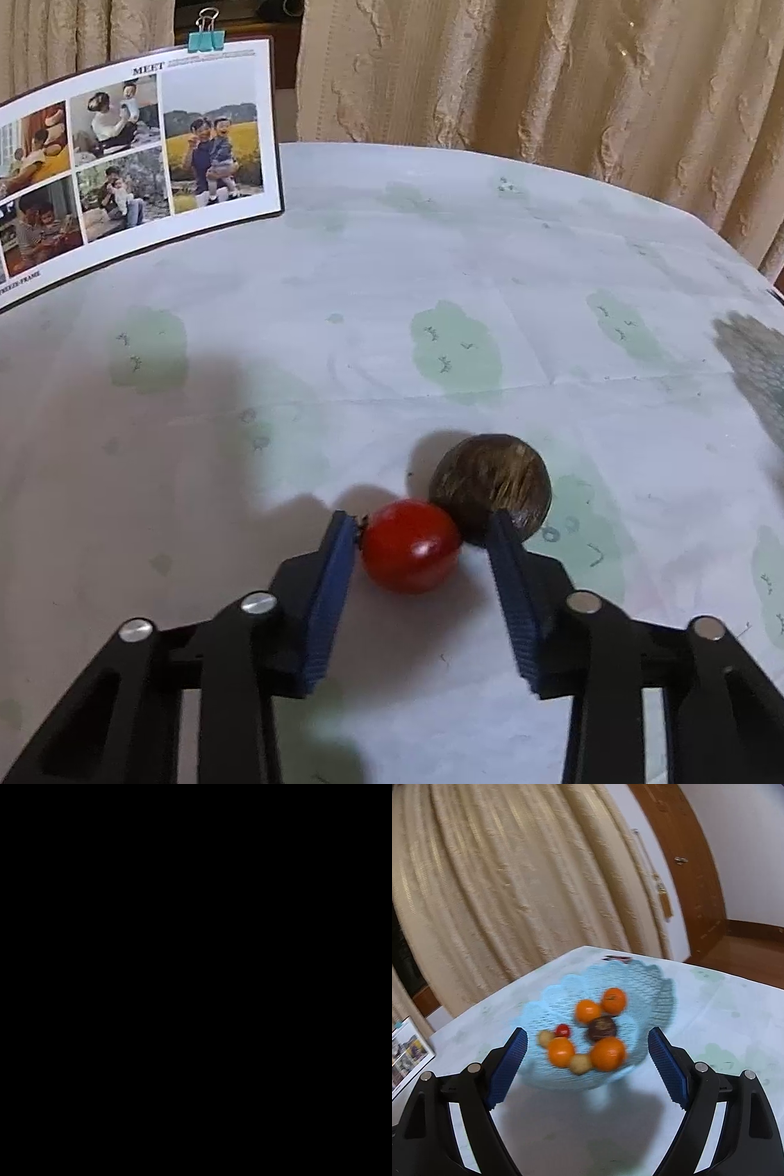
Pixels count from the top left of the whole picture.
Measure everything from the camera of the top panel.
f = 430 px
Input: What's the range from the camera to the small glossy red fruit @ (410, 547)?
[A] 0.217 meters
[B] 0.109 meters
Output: B
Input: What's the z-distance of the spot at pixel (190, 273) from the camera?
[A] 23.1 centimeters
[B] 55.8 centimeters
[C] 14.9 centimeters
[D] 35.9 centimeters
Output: A
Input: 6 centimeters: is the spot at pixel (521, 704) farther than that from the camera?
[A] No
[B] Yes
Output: B
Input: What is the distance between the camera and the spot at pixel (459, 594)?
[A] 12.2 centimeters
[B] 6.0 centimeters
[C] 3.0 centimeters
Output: A
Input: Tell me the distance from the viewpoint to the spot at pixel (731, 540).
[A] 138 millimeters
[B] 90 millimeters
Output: A
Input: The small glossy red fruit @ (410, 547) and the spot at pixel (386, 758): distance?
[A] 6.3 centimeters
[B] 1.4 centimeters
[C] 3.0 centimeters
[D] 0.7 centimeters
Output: A
